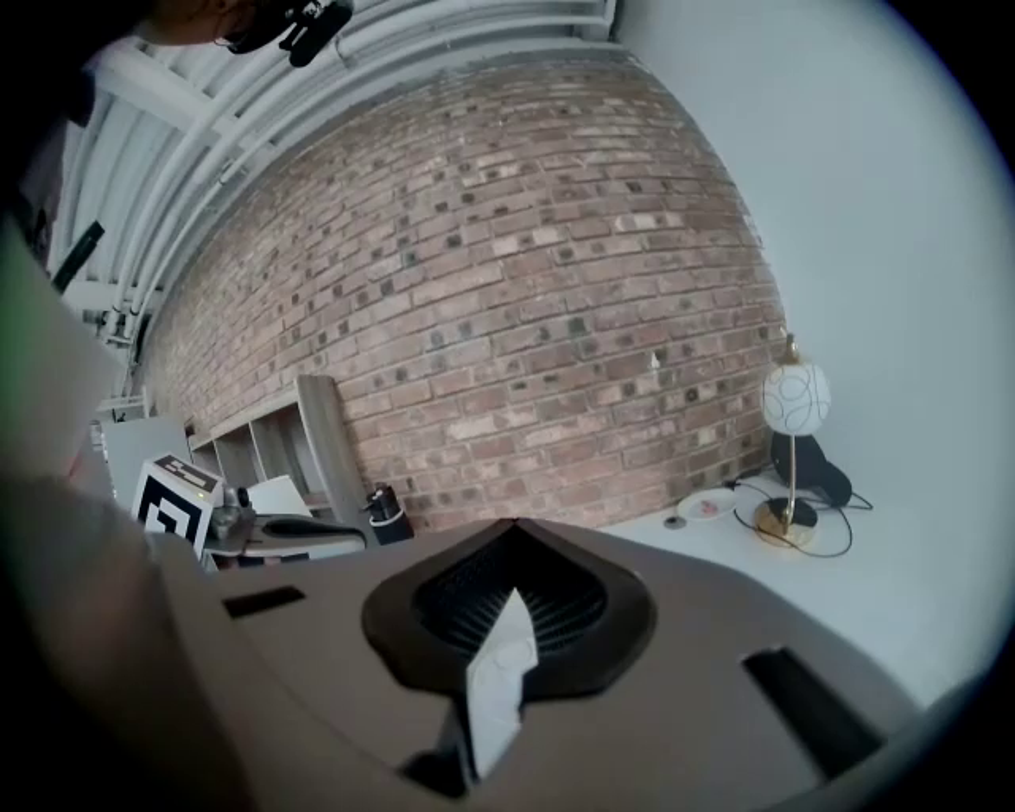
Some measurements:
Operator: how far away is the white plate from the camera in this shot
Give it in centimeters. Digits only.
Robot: 49.8
